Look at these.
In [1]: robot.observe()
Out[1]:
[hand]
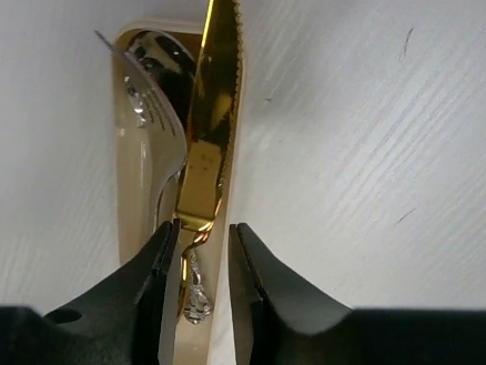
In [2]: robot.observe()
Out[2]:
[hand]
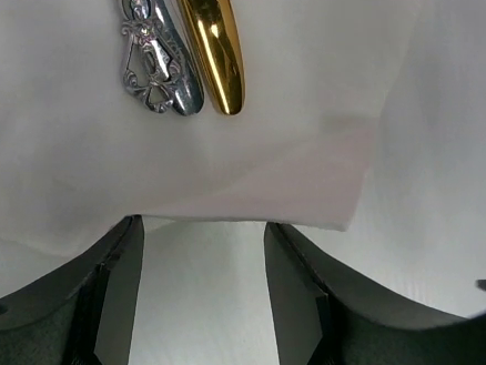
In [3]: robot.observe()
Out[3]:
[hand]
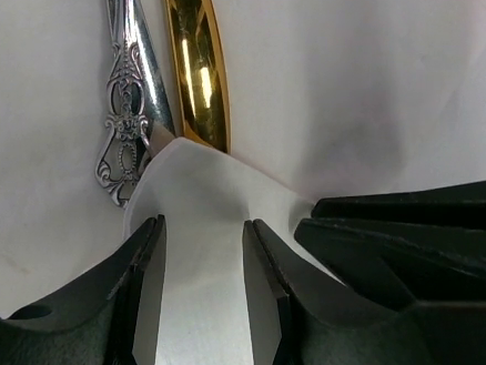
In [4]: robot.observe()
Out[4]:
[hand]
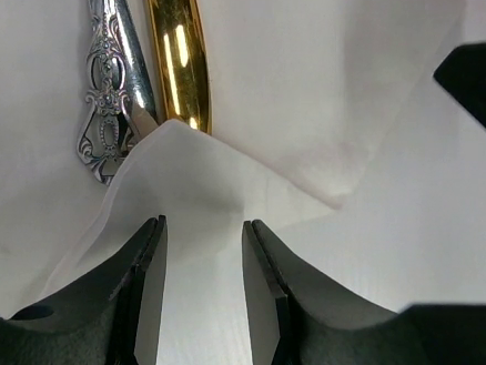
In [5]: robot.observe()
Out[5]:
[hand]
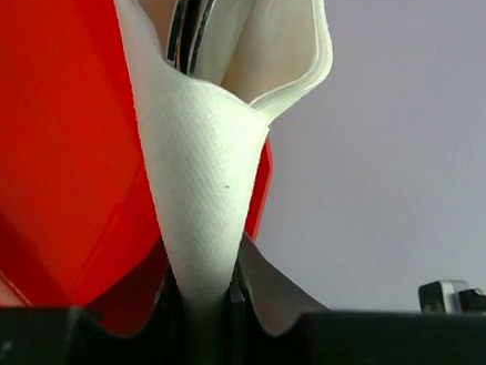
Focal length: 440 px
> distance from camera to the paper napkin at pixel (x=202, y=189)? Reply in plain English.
The camera sees the paper napkin at pixel (x=202, y=189) at a depth of 3.2 inches.
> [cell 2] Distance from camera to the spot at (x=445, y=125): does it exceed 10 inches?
no
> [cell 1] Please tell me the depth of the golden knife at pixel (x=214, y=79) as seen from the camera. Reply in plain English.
The picture puts the golden knife at pixel (x=214, y=79) at a depth of 5.7 inches.
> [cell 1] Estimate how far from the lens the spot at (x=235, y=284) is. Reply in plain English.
The range from the camera to the spot at (x=235, y=284) is 4.6 inches.
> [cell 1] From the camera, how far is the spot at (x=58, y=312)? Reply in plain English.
The distance between the lens and the spot at (x=58, y=312) is 2.8 inches.
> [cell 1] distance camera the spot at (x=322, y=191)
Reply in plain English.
Seen from the camera, the spot at (x=322, y=191) lies at a depth of 7.9 inches.
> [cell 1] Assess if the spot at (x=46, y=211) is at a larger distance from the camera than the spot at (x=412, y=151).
yes
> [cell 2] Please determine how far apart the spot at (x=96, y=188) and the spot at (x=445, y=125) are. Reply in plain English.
Measured point to point, the spot at (x=96, y=188) and the spot at (x=445, y=125) are 6.5 inches apart.
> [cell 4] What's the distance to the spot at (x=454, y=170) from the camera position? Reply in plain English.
In camera coordinates, the spot at (x=454, y=170) has a depth of 8.9 inches.
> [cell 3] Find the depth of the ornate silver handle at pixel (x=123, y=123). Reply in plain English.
Judging by eye, the ornate silver handle at pixel (x=123, y=123) is 5.4 inches from the camera.
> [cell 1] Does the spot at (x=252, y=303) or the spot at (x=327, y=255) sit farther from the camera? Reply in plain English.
Comparing the spot at (x=327, y=255) and the spot at (x=252, y=303), the more distant object is the spot at (x=327, y=255).
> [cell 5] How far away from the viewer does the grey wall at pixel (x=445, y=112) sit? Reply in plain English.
The grey wall at pixel (x=445, y=112) lies at roughly 21.3 inches from the camera.
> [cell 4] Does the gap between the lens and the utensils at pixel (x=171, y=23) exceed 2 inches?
yes
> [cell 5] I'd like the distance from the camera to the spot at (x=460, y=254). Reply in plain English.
From the lens, the spot at (x=460, y=254) is about 23.1 inches away.
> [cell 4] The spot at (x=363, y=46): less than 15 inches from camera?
yes
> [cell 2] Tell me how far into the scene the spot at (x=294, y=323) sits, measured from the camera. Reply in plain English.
The depth at the spot at (x=294, y=323) is 4.2 inches.
